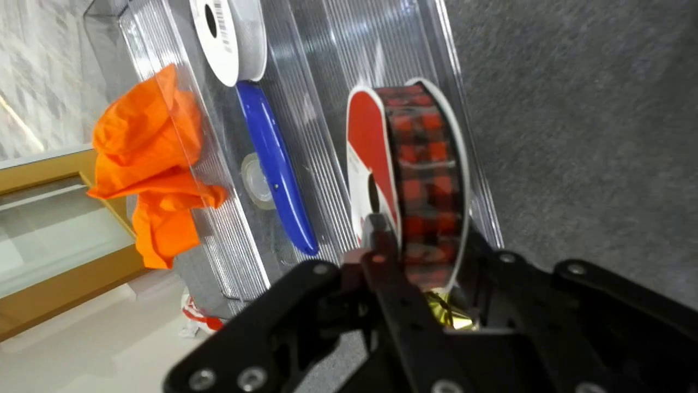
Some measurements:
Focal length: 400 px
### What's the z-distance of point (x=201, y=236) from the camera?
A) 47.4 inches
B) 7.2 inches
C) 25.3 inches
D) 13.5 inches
D

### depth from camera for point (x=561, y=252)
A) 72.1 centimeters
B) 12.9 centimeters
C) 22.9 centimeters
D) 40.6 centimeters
C

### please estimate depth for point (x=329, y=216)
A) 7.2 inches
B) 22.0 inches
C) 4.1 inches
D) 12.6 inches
D

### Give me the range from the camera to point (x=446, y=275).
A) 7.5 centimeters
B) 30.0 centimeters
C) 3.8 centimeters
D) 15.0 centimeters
D

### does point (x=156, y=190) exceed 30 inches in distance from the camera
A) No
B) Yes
A

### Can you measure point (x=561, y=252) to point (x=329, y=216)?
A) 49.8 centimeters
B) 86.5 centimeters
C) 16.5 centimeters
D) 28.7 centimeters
C

